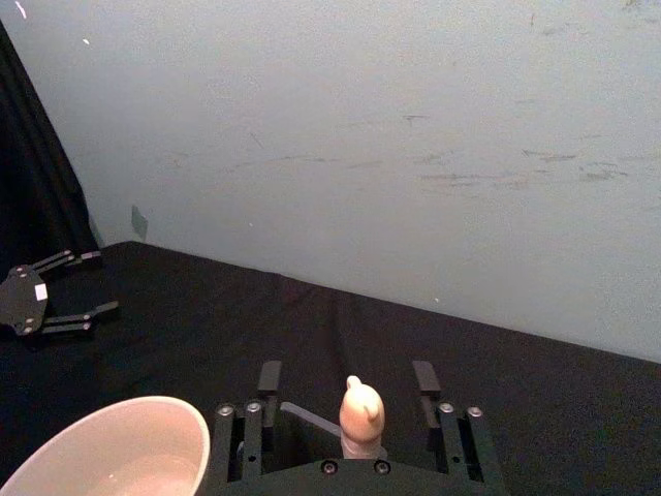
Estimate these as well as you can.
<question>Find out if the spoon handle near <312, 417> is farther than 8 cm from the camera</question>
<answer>yep</answer>
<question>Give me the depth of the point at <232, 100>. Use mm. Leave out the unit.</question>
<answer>524</answer>
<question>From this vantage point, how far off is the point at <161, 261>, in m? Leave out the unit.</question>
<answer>0.731</answer>
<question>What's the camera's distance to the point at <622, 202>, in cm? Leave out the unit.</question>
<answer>32.2</answer>
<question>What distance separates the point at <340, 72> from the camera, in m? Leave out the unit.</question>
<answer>0.418</answer>
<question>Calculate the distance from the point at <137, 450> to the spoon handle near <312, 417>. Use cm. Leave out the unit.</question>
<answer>18.7</answer>
